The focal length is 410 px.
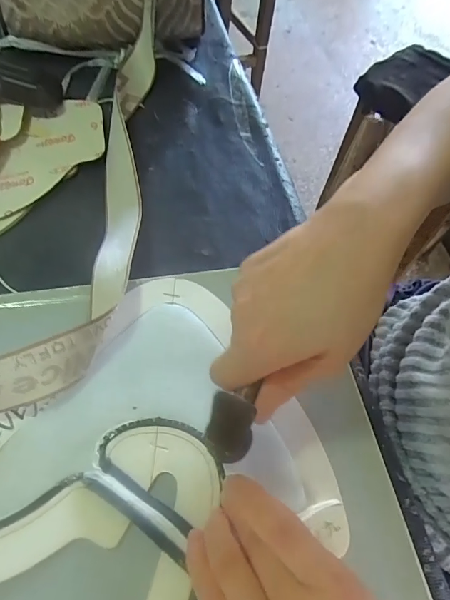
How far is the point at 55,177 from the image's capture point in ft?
1.311

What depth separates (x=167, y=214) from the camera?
388 millimetres

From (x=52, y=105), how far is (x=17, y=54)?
5.7cm

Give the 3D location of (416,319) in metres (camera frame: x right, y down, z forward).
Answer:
(0.180, 0.020, 0.392)

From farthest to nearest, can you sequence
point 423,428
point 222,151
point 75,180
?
point 222,151, point 75,180, point 423,428

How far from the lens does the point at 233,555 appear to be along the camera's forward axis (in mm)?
194

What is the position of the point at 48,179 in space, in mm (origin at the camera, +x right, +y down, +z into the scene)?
(-171, -113, 396)

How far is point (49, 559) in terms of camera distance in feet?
0.736

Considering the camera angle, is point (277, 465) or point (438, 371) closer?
point (277, 465)

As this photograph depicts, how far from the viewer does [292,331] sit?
0.202 meters

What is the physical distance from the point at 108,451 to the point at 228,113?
1.271 ft

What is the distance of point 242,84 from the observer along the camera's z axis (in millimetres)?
499

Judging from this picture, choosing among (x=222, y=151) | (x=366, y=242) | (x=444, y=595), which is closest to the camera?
(x=366, y=242)

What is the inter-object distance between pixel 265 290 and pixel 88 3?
41.3 centimetres

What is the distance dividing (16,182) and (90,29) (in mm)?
198

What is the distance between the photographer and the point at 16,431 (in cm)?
25.8

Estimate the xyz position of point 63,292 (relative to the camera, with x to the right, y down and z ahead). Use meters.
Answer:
(-0.127, -0.004, 0.316)

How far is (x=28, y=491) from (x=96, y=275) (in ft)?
0.540

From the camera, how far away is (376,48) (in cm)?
219.2

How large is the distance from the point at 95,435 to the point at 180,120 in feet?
1.132

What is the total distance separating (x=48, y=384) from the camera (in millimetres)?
260

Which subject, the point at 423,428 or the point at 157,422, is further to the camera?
the point at 423,428

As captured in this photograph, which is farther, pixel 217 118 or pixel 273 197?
pixel 217 118
